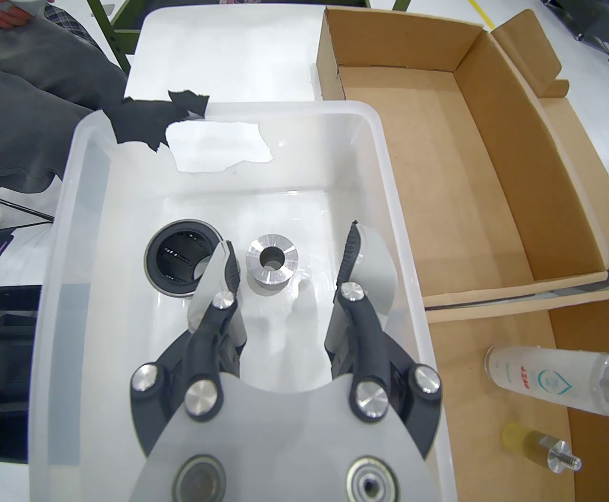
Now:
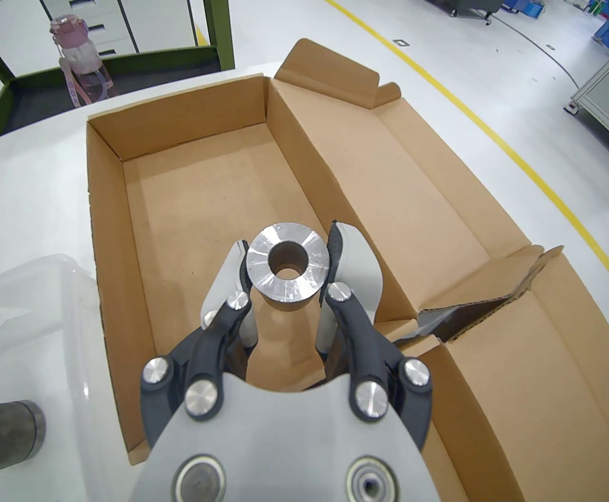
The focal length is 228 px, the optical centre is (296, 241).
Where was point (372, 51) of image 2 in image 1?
hidden
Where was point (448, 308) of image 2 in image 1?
out of view
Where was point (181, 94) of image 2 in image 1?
[413, 17]
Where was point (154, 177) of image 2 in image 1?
[350, 88]
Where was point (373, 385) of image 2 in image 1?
on the gripper
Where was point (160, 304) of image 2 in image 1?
hidden
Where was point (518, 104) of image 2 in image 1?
out of view
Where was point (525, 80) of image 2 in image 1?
out of view
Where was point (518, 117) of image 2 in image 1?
out of view
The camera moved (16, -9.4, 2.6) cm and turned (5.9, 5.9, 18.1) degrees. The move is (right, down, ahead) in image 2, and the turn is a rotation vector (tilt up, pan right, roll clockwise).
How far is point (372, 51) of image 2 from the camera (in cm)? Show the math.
In image 1: hidden, so can't triangulate
Depth ≈ 163.8 cm
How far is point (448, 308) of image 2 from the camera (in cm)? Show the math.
In image 1: out of view, so can't triangulate
Depth ≈ 15.6 cm
